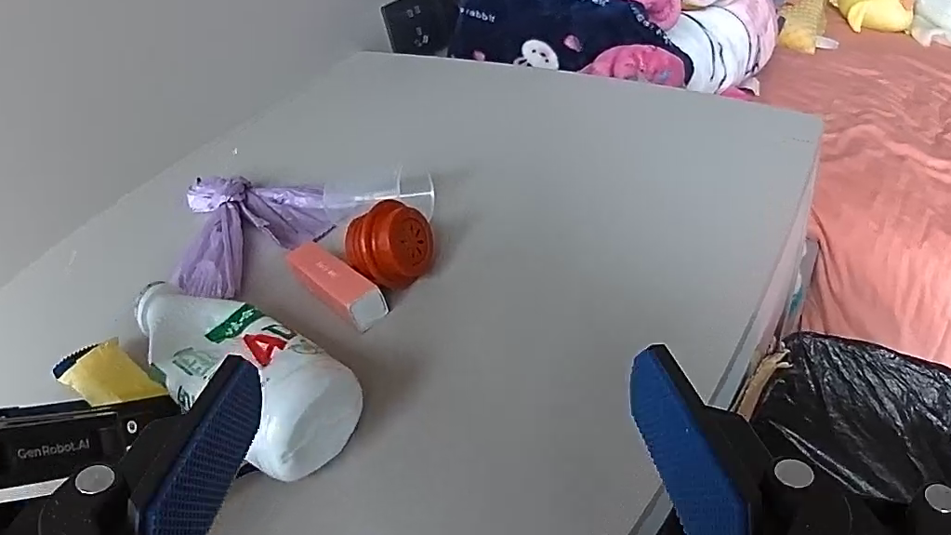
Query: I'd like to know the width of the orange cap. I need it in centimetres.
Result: about 4.5 cm
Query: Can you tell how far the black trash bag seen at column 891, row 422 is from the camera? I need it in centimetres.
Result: about 26.3 cm
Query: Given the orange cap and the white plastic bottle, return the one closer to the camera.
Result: the white plastic bottle
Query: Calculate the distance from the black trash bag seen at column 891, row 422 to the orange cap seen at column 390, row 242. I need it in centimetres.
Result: about 33.4 cm
